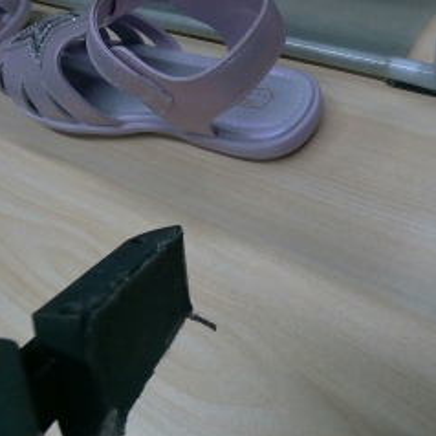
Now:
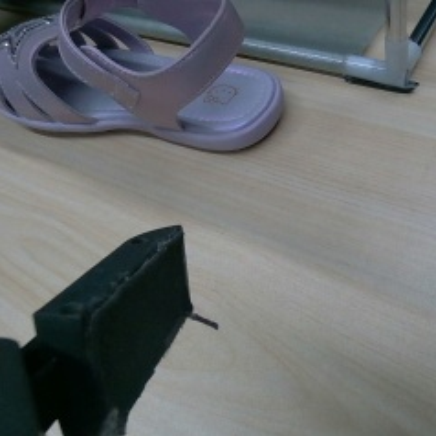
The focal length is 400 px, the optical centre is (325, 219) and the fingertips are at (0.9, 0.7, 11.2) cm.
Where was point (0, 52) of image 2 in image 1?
[24, 49]
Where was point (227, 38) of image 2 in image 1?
[269, 42]
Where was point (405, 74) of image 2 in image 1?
out of view
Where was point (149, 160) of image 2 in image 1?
[179, 167]
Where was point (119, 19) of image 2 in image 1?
[146, 12]
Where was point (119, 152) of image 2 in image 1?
[147, 158]
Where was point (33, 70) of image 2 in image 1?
[58, 69]
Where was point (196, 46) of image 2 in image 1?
[237, 50]
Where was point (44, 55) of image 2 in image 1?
[69, 52]
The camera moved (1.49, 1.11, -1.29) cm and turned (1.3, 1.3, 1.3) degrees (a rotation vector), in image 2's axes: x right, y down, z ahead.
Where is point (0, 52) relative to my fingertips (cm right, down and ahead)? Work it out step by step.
In image 1: (24, 49)
Lens distortion: small
Without the rotation = (24, 49) rotated by (-1.3, -1.3, -1.3) degrees = (9, 64)
Shift in y = 64 − 52 = 12 px
Pixels from centre = 64 − 219 = -155 px
Depth = (focal length × move down − pixels from centre × move ahead) / shift = (400 × 1.11 − (-155) × (-1.29)) / 12 = (444 − 199.95) / 12 = 244.05 / 12 = 20.3 cm
Right of the camera ≈ -16.7 cm
Down from the camera ≈ -8.6 cm
From the fingertips = (right, down, depth) − fingertips = (-16.7, -8.6, 20.3) − (0.9, 0.7, 11.2) = (-17.6, -9.3, 9.1) cm
Between the fingers? no
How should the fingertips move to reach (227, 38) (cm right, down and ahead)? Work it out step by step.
In image 1: (269, 42)
Lens distortion: small
Without the rotation = (269, 42) rotated by (-1.3, -1.3, -1.3) degrees = (256, 54)
Shift in x = 256 − 227 = 29 px
Pixels from centre = 256 − 325 = -69 px
Depth = (focal length × move right − pixels from centre × move ahead) / shift = (400 × 1.49 − (-69) × (-1.29)) / 29 = (596 − 89.01) / 29 = 506.99 / 29 = 17.5 cm
Right of the camera = (x − centre x) × depth / focal length = (227 − 325) × 17.5 / 400 = -4.3 cm
Down from the camera = (y − centre y) × depth / focal length = (38 − 219) × 17.5 / 400 = -7.9 cm
From the fingertips = (right, down, depth) − fingertips = (-4.3, -7.9, 17.5) − (0.9, 0.7, 11.2) = (-5.2, -8.6, 6.3) cm
Between the fingers? no
